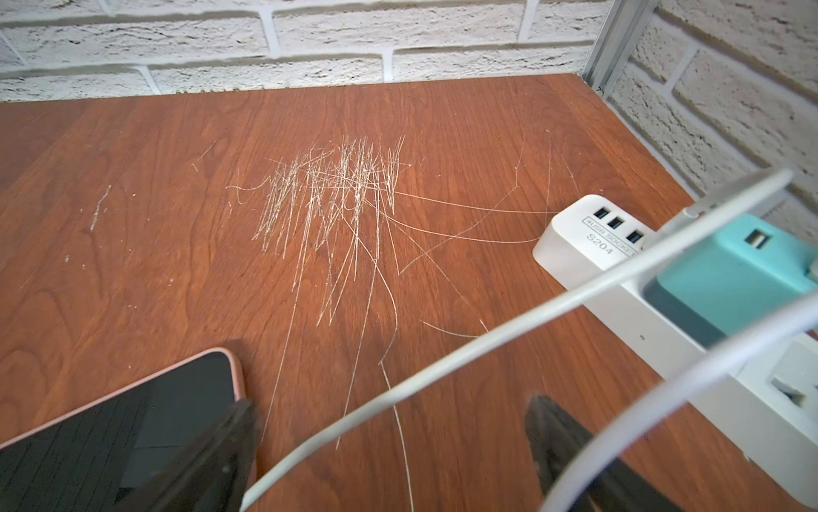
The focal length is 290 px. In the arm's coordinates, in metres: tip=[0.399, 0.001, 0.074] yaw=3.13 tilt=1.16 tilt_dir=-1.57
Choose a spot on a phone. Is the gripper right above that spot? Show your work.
Phone: at (75, 464)
Where the gripper would land: (400, 445)
Error right in the picture ≈ -0.157 m
Error up in the picture ≈ -0.010 m
Picture right, in the arm's axes = (cos(yaw), sin(yaw)) = (cos(3.13), sin(3.13)) = (-1.000, 0.012)
Picture up, in the arm's axes = (-sin(yaw), cos(yaw)) = (-0.012, -1.000)
Move = error right × picture right + error up × picture up = -0.157 × (-1.000, 0.012) + (-0.010) × (-0.012, -1.000) = (0.157, 0.008) m
New position = tip + move = (0.399, 0.001) + (0.157, 0.008) = (0.556, 0.009) m
Length of the move = √(0.157² + 0.008²) = 0.157 m
Lined up (within 0.02 m)? 0.157 ≥ 0.02, so no
